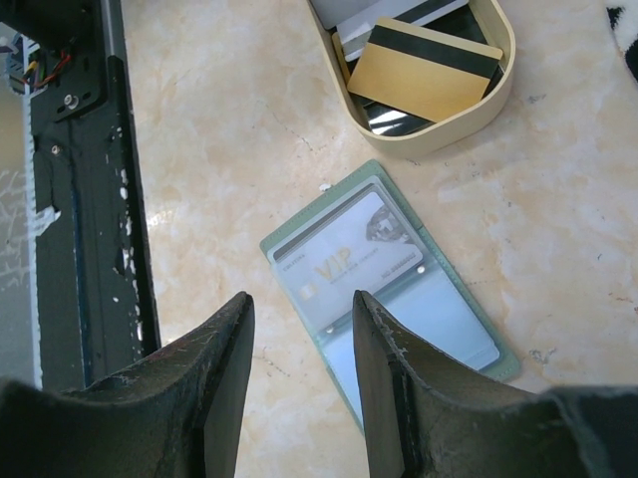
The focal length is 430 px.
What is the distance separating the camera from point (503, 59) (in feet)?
0.856

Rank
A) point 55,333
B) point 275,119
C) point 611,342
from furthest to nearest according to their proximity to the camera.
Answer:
point 55,333, point 275,119, point 611,342

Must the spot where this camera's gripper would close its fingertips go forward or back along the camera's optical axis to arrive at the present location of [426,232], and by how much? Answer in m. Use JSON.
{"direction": "forward", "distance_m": 0.128}

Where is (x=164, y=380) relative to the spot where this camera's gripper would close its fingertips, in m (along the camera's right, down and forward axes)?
(-0.021, 0.003, -0.074)

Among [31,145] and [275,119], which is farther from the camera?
[31,145]

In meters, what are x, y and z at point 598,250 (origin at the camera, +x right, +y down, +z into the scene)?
(0.156, 0.006, 0.240)

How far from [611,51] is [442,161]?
114mm

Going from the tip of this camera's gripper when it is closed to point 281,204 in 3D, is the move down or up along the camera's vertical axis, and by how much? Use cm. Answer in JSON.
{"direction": "up", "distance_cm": 4.7}

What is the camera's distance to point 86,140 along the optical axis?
41.2cm

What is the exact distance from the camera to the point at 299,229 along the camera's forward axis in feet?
0.977

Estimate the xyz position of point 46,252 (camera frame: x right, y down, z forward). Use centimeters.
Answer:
(-25.9, 1.3, 40.3)

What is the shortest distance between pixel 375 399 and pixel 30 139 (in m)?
0.484

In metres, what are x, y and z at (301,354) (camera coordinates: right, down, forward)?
(-0.012, 0.080, 0.298)

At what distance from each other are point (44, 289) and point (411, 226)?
1.125 feet

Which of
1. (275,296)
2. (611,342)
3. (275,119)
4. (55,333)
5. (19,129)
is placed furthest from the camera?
(19,129)

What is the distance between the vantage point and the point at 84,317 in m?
0.376

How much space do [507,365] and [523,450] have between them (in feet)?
0.750

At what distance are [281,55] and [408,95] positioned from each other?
0.122 m

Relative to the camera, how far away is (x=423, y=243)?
0.883 feet

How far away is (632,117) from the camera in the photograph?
244 millimetres

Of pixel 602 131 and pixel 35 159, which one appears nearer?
pixel 602 131

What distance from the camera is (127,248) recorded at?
37.2 centimetres

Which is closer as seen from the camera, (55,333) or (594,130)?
(594,130)

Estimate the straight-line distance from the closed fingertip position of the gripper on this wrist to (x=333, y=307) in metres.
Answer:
0.135

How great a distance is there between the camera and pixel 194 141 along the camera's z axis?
364 mm

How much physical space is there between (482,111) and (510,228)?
0.072 meters

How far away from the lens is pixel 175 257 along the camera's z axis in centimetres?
35.3
